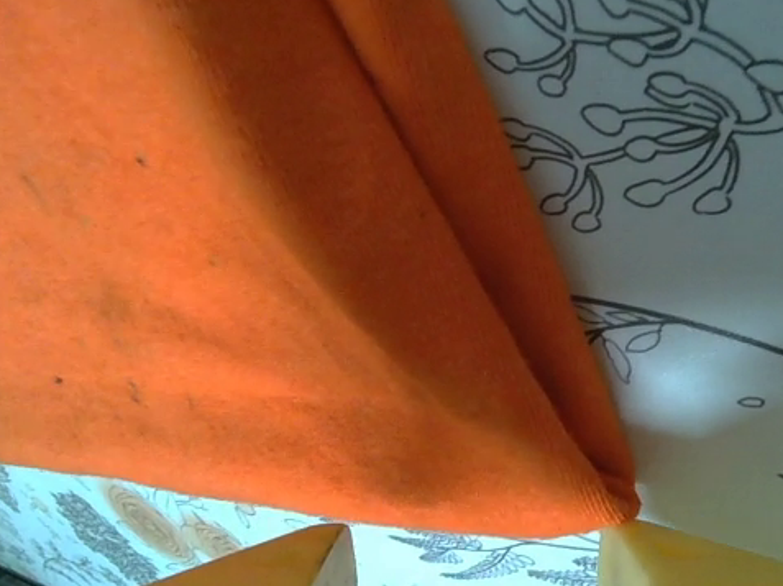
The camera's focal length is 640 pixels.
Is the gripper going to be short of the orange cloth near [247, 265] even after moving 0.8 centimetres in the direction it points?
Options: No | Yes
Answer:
Yes
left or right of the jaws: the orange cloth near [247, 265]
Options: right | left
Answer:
left
